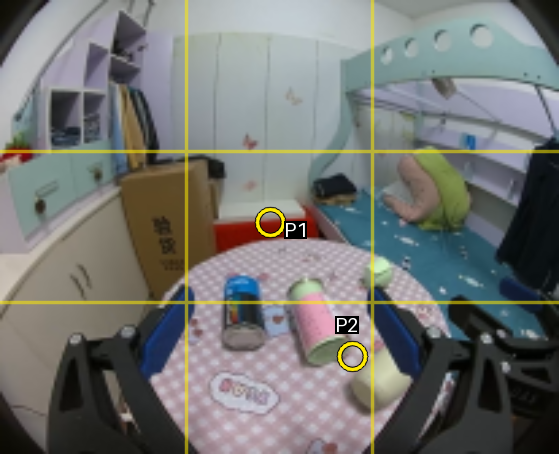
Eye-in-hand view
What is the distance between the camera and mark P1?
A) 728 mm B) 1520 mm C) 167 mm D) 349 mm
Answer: B
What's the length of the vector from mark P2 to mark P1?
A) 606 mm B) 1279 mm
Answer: B
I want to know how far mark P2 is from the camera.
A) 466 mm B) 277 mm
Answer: B
